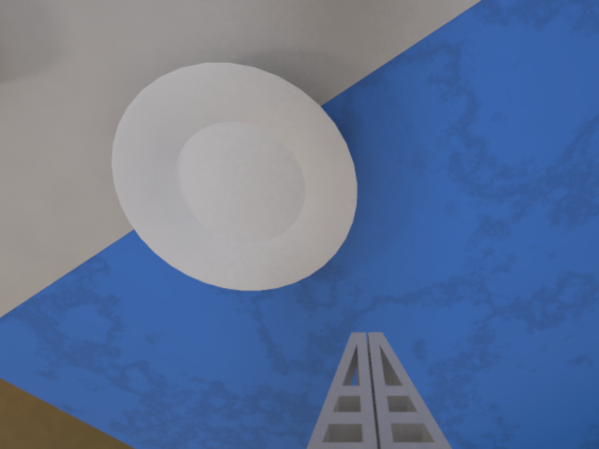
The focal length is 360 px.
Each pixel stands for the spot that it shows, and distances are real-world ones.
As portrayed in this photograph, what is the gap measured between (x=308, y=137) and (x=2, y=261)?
0.815 ft

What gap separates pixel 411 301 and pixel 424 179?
3.95 inches

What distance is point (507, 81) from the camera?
0.634 feet

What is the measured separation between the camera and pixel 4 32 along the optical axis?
0.214 meters

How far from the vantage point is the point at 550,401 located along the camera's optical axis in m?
0.309

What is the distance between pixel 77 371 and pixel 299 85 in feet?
1.042

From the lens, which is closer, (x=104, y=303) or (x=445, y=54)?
(x=445, y=54)

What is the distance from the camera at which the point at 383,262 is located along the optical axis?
258 millimetres

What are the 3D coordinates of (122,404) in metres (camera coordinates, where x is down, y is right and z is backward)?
(0.170, -0.165, -0.361)

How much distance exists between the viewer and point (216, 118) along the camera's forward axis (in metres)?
0.216

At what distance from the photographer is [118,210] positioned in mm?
259

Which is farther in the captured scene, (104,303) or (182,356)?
(182,356)

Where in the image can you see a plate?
(234, 176)

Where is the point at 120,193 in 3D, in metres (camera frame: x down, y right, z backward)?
(-0.019, -0.109, -0.236)

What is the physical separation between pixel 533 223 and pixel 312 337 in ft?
0.616

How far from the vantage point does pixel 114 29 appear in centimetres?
20.6

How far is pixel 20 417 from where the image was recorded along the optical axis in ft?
1.869
